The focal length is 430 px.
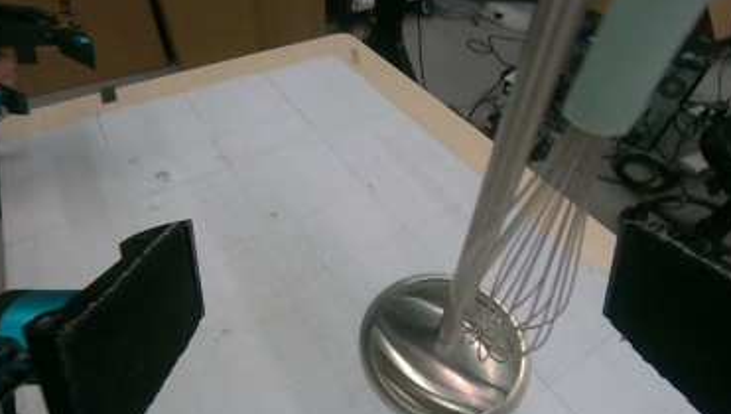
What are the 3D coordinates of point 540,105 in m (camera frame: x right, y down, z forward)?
(0.081, -0.047, 0.200)

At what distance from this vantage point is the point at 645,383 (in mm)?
356

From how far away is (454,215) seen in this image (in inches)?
19.07

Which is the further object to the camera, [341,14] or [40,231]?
[341,14]

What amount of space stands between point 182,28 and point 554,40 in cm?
196.7

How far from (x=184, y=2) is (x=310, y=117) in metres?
1.50

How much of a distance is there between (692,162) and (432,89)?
3.268 feet

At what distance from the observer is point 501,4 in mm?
2535

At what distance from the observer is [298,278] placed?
418 mm

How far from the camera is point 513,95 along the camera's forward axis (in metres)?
0.20

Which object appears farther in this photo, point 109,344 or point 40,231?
point 40,231

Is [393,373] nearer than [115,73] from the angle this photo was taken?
Yes

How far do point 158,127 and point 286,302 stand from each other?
343 mm

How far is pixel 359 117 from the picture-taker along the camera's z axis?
61.6cm

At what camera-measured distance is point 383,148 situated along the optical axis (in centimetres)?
56.7

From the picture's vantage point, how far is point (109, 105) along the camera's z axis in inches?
25.32

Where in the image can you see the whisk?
[540,247]

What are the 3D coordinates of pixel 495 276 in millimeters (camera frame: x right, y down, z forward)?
(129, 70, 427)
